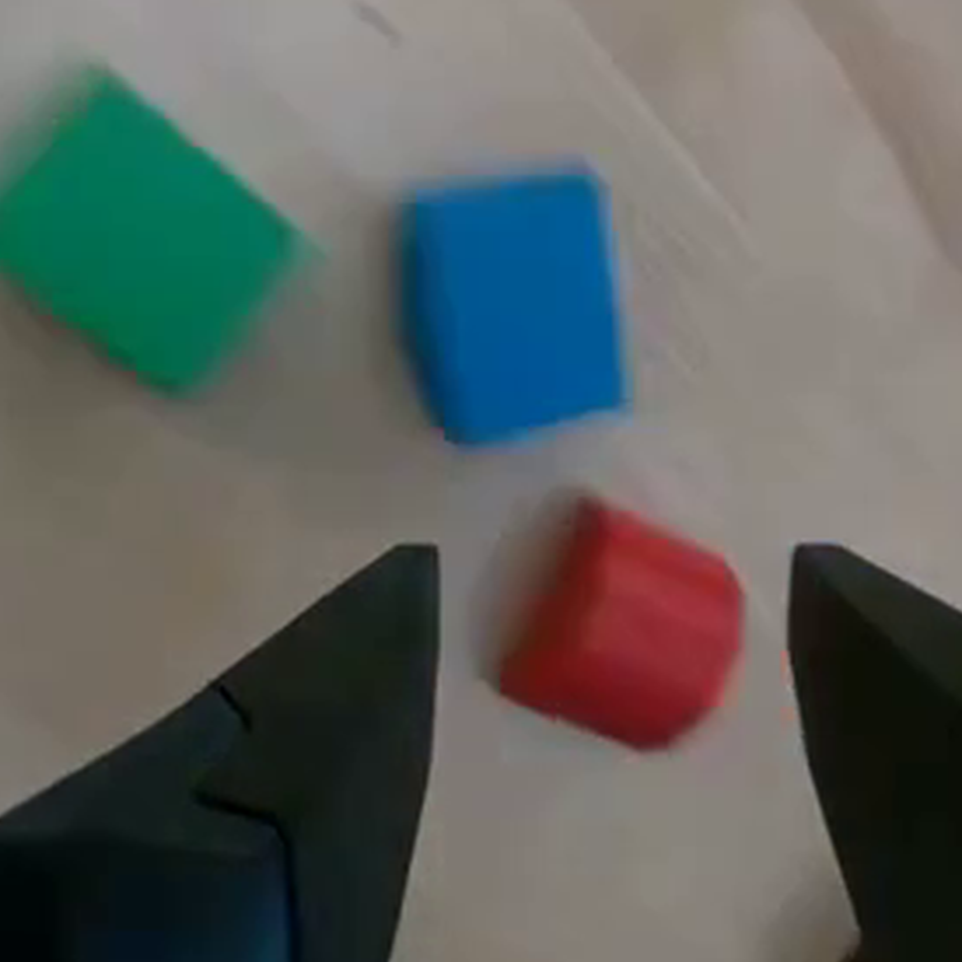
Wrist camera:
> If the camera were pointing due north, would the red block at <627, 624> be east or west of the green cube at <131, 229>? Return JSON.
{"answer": "east"}
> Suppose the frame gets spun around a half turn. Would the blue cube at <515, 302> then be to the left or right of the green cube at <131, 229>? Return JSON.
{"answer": "left"}
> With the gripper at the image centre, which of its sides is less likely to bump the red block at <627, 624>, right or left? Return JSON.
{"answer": "left"}
